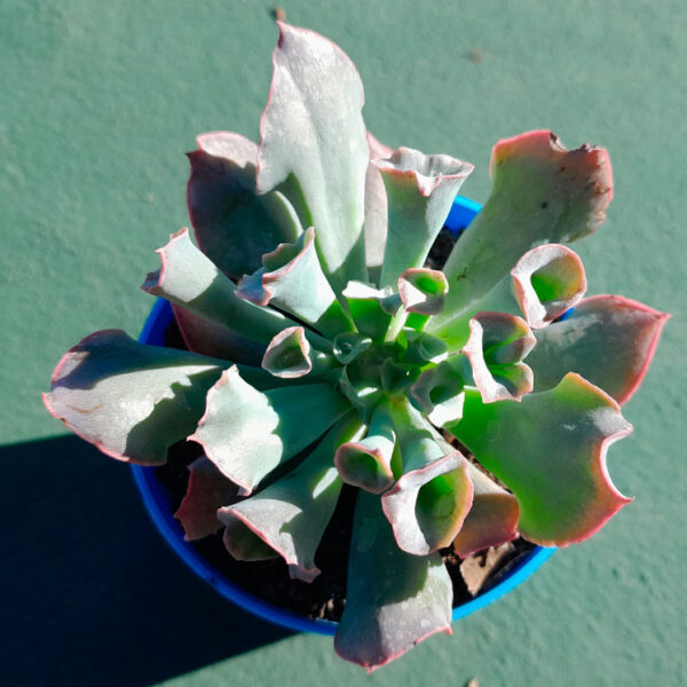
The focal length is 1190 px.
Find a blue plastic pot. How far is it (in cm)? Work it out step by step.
Position in the image: (234, 591)
Endpoints: (137, 484), (553, 550)
Apparent size = sqrt((553 - 137)**2 + (550 - 484)**2) = 421 px
Actual size ~ 13.5 cm
Distance = focal length * actual size / apparent size = 1190 * 13.5 / 421 = 38.2 cm
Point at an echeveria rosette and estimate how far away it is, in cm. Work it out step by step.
Position in the image: (374, 353)
Endpoints: (159, 252), (626, 499)
Apparent size = sqrt((626 - 159)**2 + (499 - 252)**2) = 528 px
Actual size ~ 14.9 cm
Distance = focal length * actual size / apparent size = 1190 * 14.9 / 528 = 33.6 cm
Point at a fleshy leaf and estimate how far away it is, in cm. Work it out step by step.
Position in the image: (320, 145)
Endpoints: (294, 26), (342, 285)
Apparent size = sqrt((342 - 294)**2 + (285 - 26)**2) = 263 px
Actual size ~ 7.6 cm
Distance = focal length * actual size / apparent size = 1190 * 7.6 / 263 = 34.4 cm
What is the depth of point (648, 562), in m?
0.469
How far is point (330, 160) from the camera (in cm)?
34.9
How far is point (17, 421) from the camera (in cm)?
47.7
